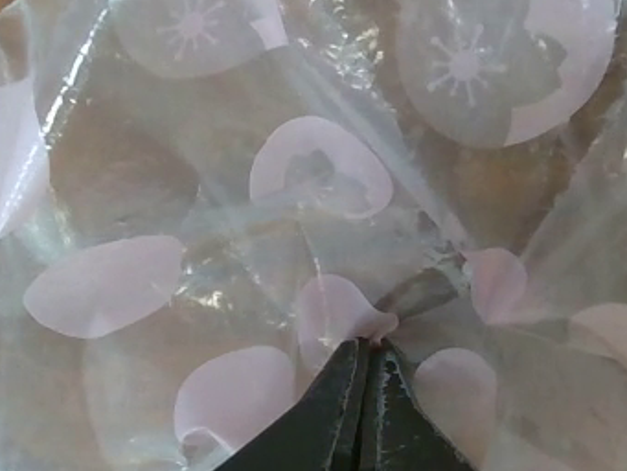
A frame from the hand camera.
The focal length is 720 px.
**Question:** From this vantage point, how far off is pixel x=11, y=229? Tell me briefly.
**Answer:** Approximately 15.5 cm.

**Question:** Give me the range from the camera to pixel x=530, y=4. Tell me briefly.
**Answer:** It's 10.2 cm away.

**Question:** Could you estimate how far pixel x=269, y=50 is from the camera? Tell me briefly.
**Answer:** Maybe 12.1 cm.

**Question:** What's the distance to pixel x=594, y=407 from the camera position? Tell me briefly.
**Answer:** Depth: 12.5 cm.

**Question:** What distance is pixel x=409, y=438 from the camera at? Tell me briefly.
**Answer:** Roughly 9.6 cm from the viewpoint.

